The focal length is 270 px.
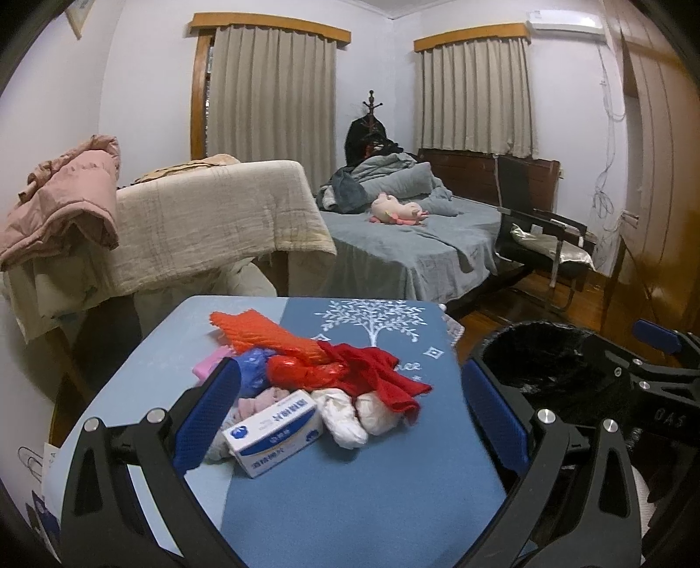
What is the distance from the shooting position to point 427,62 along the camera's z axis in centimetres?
239.0

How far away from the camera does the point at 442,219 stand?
1541mm

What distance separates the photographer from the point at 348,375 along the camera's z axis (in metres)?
0.33

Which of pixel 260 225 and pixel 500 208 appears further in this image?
pixel 500 208

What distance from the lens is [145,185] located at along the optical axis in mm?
503

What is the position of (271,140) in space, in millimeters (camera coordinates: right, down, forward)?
(-835, -1504, 2386)

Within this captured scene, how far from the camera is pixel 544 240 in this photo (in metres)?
1.19

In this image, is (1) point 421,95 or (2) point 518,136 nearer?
(2) point 518,136

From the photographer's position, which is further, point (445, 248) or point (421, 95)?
point (421, 95)

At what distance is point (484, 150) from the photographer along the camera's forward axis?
233.6 centimetres

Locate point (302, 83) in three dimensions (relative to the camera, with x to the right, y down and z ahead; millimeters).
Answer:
(-549, -2229, 2283)

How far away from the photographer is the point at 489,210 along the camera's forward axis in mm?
2010

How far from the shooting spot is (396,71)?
2858 millimetres

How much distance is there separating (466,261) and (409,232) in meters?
0.31

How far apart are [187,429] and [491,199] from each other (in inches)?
117.96

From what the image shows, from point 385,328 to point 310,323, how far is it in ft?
0.45

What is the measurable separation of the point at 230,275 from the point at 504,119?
9.727 feet

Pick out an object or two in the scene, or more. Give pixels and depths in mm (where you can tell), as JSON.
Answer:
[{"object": "pink jacket", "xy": [61, 197]}, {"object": "blue table", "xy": [372, 494], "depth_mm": 209}, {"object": "grey bed", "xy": [415, 236], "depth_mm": 1165}, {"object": "red cloth", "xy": [376, 372], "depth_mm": 299}, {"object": "pink plush toy", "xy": [398, 210], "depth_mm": 1368}, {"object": "red plastic bag", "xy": [301, 372], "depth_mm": 302}]
